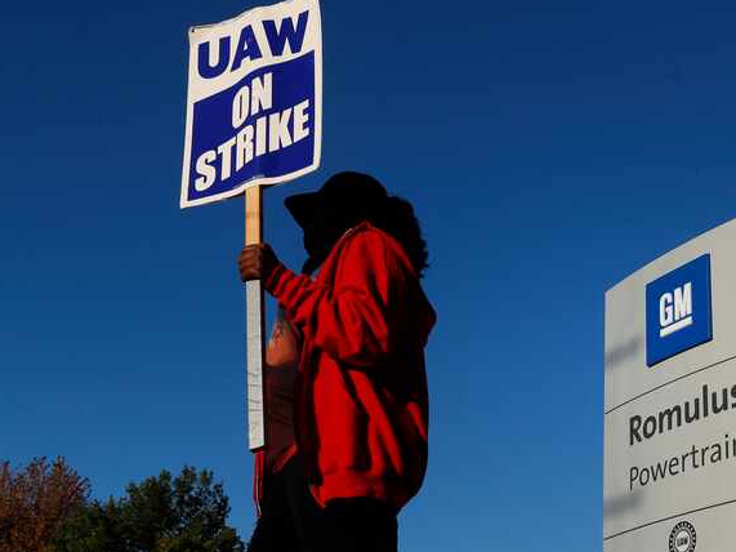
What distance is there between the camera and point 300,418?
126 inches

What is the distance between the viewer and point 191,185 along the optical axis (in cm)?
401

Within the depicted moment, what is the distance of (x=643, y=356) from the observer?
1312cm

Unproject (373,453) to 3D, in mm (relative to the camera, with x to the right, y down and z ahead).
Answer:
(12, 431, 3039)

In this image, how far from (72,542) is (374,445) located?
36.9m

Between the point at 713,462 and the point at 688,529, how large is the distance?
2.39ft

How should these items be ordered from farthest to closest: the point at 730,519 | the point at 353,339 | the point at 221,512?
the point at 221,512
the point at 730,519
the point at 353,339

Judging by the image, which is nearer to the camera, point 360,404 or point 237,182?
point 360,404

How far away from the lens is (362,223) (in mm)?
3323

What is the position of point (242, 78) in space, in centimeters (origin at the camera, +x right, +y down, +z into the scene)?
(-39, -62, 395)

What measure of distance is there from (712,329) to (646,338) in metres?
1.21

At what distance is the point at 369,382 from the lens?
312cm

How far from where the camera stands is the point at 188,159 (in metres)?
4.05

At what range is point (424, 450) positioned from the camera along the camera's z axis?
312 cm

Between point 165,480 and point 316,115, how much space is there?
1464 inches

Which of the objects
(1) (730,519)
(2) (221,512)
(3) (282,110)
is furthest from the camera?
(2) (221,512)

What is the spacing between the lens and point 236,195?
382 centimetres

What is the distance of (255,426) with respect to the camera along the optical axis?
3.34 metres

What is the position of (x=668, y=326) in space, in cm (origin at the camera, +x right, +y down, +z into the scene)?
(308, 52, 1289)

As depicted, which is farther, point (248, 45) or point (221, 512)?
point (221, 512)

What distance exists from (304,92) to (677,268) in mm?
9908

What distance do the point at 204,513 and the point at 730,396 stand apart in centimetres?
2968

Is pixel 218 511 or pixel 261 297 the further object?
pixel 218 511
